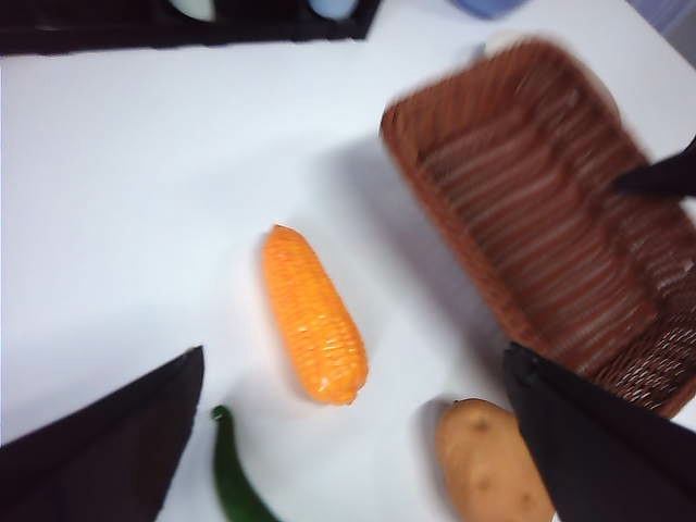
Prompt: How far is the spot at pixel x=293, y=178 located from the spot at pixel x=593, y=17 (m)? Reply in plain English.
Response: distance from the spot at pixel x=293, y=178 to the spot at pixel x=593, y=17 is roughly 0.696 m

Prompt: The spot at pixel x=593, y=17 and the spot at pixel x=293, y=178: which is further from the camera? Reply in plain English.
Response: Of the pair the spot at pixel x=593, y=17 and the spot at pixel x=293, y=178, the one farther out is the spot at pixel x=593, y=17.

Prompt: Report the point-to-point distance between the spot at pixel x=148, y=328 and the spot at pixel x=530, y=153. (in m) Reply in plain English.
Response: The distance from the spot at pixel x=148, y=328 to the spot at pixel x=530, y=153 is 0.338 m.

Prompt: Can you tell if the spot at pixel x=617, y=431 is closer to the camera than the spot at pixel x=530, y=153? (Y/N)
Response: Y

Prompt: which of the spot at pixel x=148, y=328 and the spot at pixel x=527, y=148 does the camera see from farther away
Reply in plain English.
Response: Of the spot at pixel x=148, y=328 and the spot at pixel x=527, y=148, the camera is farther from the spot at pixel x=527, y=148.

